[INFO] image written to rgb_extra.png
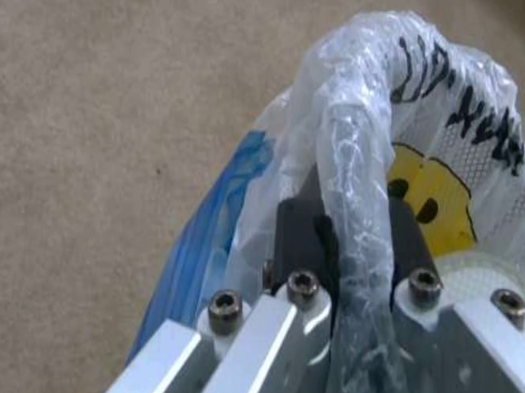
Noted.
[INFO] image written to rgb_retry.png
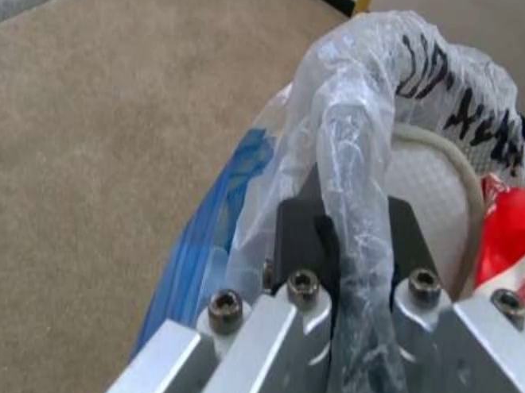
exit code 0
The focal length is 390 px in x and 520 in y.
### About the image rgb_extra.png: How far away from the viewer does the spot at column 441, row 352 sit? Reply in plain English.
Roughly 8.4 cm from the viewpoint.

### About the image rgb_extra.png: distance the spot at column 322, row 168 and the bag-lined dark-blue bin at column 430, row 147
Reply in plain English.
~9.7 cm

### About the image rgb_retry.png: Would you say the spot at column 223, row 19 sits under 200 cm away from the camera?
yes

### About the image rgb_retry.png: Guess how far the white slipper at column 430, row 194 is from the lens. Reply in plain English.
Estimated at 15.1 cm.

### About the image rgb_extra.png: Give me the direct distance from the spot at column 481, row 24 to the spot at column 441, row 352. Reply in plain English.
They're about 123.1 cm apart.

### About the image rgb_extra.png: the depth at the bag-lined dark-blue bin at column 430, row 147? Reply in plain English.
About 18.6 cm.

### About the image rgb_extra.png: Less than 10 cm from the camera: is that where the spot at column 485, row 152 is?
no

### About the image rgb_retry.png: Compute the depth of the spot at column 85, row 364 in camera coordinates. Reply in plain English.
About 42.7 cm.

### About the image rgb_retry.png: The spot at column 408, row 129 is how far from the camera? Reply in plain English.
The depth is 15.0 cm.

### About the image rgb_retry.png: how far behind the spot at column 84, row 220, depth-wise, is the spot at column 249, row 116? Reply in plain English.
It's 25.9 cm deeper.

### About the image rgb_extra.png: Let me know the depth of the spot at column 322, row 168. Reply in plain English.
Roughly 11.7 cm.

